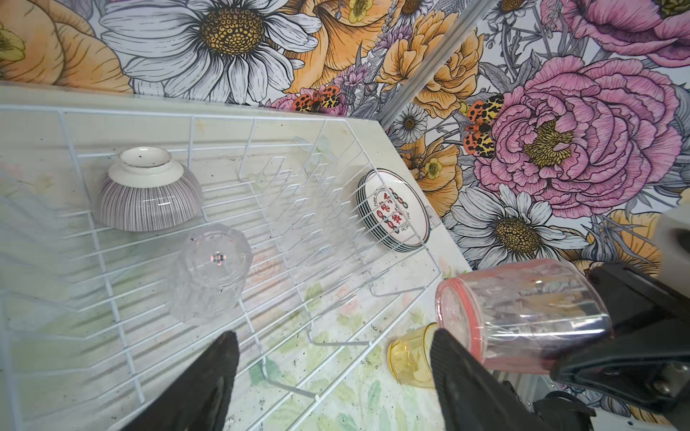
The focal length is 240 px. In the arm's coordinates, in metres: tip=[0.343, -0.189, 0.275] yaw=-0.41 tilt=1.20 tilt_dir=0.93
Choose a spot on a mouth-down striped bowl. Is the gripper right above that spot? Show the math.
Mouth-down striped bowl: pixel (147, 190)
Where the gripper would land: (214, 392)
Gap right in the image ~ -0.128 m
Gap up in the image ~ 0.160 m
Image right, in the arm's axes = (cos(yaw), sin(yaw)) = (cos(-0.41), sin(-0.41)) = (0.917, -0.399)
Image up, in the arm's axes = (-sin(yaw), cos(yaw)) = (0.399, 0.917)
Move = gap right * image right + gap up * image up = -0.128 * (0.917, -0.399) + 0.160 * (0.399, 0.917) = (-0.054, 0.198) m
Goal = tip + move = (0.343, -0.189) + (-0.054, 0.198) = (0.289, 0.009) m
Length of the move = sqrt((-0.054)**2 + 0.198**2) = 0.205 m
Lined up (within 0.02 m)? 0.205 >= 0.02, so no
